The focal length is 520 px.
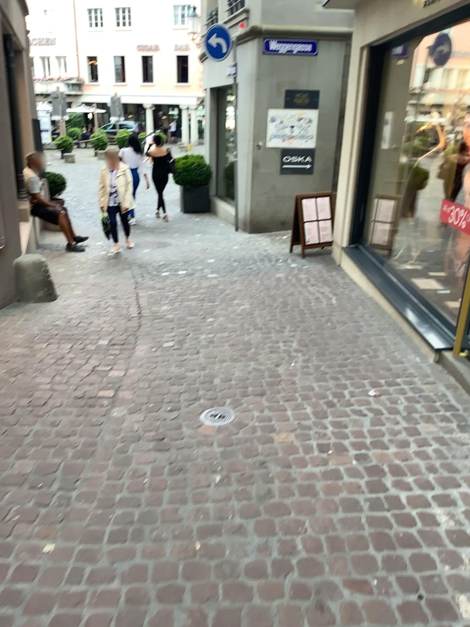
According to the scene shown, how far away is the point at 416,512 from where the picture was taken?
2.21m

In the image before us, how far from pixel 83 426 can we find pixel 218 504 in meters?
1.03

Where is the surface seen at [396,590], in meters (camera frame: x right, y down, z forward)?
(0.57, 0.99, 1.82)

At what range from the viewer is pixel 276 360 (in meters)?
3.79

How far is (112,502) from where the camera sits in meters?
2.28

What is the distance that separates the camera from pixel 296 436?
9.19 feet

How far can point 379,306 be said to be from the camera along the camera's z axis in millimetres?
4930

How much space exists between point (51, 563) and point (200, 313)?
3.06m

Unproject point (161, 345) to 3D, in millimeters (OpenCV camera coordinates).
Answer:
(-572, 305, 4094)

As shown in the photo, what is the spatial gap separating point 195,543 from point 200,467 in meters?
0.51

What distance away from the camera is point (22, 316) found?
4.69 meters

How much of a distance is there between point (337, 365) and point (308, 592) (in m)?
2.02

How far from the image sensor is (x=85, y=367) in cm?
366

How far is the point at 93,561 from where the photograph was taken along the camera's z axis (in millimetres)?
1946

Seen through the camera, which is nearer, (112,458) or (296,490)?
(296,490)

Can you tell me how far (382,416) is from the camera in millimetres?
2998

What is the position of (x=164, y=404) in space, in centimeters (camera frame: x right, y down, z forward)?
(-43, 60, 317)

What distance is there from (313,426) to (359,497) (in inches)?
24.9

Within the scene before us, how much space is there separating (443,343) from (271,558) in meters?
2.30
